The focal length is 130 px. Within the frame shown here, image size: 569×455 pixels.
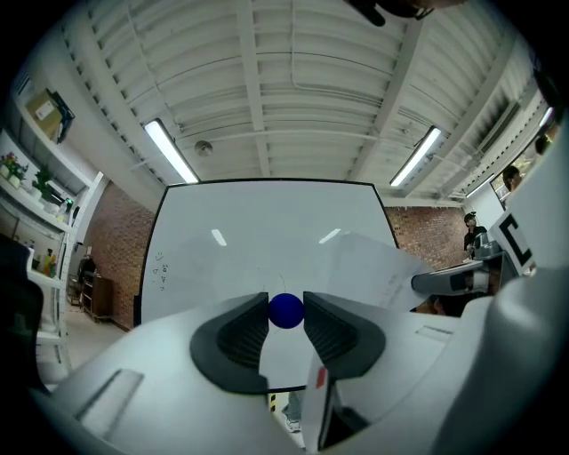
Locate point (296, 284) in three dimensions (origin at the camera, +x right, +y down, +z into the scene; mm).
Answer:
(43, 206, 446)

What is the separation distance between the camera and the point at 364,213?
601mm

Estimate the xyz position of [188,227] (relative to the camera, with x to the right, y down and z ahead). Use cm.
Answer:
(-40.3, 0.7, 49.9)

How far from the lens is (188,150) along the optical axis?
1501 mm

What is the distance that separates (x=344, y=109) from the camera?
119.6cm

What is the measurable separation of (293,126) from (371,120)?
3.343ft

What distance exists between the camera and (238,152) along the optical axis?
1.692 metres

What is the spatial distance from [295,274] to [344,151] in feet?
6.699

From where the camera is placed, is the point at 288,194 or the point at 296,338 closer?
the point at 296,338

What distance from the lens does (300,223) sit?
0.548 m

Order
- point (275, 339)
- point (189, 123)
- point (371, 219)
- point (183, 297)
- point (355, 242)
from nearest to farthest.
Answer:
point (275, 339), point (183, 297), point (355, 242), point (371, 219), point (189, 123)

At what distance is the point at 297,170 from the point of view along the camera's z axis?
2099mm

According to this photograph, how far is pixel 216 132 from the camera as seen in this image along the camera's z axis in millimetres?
1371

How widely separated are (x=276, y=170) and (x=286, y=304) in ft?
7.226

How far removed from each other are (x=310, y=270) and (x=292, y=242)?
12.6cm

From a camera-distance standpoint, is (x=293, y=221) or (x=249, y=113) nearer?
(x=293, y=221)

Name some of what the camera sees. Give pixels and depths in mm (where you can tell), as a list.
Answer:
- sheet (378, 267)
- small blue round magnet (284, 311): 92 mm

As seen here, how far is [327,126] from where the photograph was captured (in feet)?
4.646
